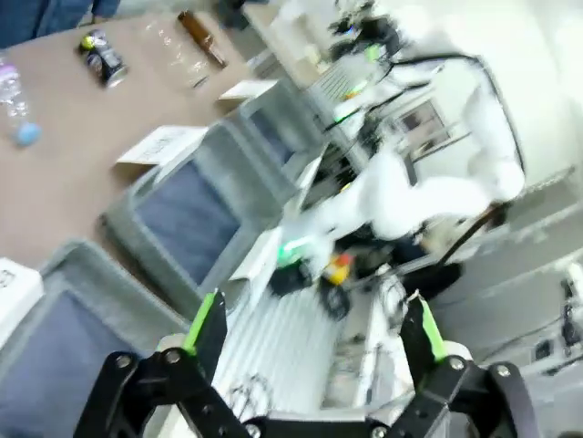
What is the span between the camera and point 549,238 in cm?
223.6

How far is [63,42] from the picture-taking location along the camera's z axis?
0.445 metres

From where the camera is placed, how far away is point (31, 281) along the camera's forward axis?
0.255 metres

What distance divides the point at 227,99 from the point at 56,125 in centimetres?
40.8

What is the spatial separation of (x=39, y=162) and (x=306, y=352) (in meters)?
0.807

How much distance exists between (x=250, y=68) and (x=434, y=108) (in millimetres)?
1506

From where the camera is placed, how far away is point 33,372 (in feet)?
0.893

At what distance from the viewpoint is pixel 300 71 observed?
150.6 centimetres

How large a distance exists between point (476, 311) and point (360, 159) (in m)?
1.688

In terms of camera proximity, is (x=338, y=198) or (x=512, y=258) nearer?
(x=338, y=198)

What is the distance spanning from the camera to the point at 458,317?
2.483m

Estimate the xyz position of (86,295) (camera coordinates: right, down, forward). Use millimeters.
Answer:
(-268, 93, 367)

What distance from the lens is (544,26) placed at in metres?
1.730

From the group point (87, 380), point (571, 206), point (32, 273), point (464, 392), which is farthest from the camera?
point (571, 206)

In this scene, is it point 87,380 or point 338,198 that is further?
point 338,198

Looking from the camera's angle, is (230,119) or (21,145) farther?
(230,119)

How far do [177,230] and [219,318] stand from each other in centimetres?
43.4

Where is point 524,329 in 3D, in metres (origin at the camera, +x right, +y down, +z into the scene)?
(1.791, 0.814, 2.003)

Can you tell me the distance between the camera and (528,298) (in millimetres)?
2109

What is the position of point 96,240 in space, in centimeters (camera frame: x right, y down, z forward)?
(-27.8, 2.4, 41.5)

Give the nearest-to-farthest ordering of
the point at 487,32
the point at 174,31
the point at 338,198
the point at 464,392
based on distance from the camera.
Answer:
the point at 464,392, the point at 174,31, the point at 338,198, the point at 487,32

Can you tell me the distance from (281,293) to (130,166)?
549 millimetres

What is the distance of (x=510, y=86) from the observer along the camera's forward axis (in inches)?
85.05
